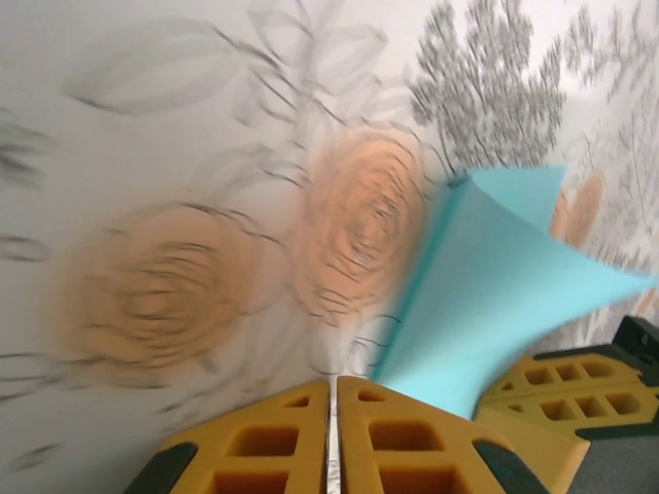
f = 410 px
* **point (385,19) camera depth:** 7 cm
* **point (276,297) depth (from camera):** 7 cm
* **point (341,426) camera distance:** 7 cm
* **point (440,426) depth from viewpoint:** 7 cm
* **Euclidean point (440,426)–point (631,218):** 26 cm
* **shallower of point (410,315) and point (631,218):** Point (410,315)
* **point (78,190) distance from viewpoint:** 5 cm
